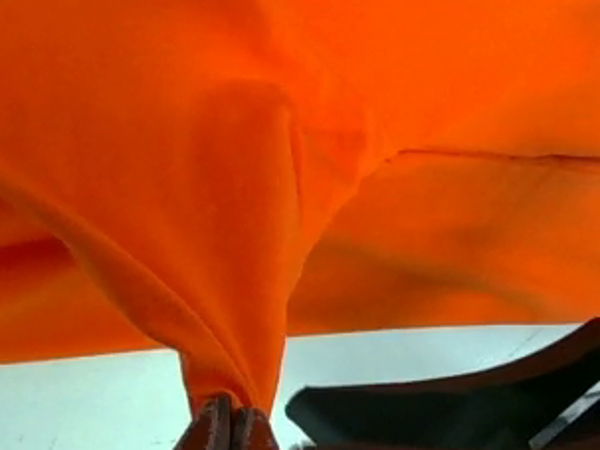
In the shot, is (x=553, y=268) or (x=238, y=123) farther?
(x=553, y=268)

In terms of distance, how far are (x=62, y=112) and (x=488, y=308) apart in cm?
29.2

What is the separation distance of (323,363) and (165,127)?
0.199 meters

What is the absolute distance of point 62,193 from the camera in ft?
0.632

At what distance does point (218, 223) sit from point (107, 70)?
4.9 cm

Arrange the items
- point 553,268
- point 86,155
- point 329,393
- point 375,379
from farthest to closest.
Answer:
point 553,268, point 375,379, point 329,393, point 86,155

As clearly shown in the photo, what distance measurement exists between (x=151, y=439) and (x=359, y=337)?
11.4 centimetres

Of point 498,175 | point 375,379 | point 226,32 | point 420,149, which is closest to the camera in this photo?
point 226,32

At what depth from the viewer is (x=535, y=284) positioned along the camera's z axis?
44.6 cm

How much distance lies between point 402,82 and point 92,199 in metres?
0.145

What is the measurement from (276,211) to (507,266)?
9.94 inches

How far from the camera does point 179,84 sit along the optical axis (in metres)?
0.210

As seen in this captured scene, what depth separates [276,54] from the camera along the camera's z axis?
23.6 cm

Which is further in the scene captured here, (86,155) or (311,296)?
(311,296)

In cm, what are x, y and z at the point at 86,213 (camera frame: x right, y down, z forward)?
(-5.3, -0.3, 19.0)

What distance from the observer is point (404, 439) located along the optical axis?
27.1 cm

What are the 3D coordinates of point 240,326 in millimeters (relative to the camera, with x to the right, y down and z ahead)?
(-13, 23, 173)

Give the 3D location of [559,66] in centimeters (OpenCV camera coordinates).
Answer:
(11.3, -6.8, 35.4)

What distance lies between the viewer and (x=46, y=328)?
0.833ft

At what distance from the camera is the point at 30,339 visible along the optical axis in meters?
0.253

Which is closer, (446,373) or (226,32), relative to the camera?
(226,32)

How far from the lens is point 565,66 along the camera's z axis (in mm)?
358

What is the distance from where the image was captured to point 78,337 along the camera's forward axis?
10.47 inches
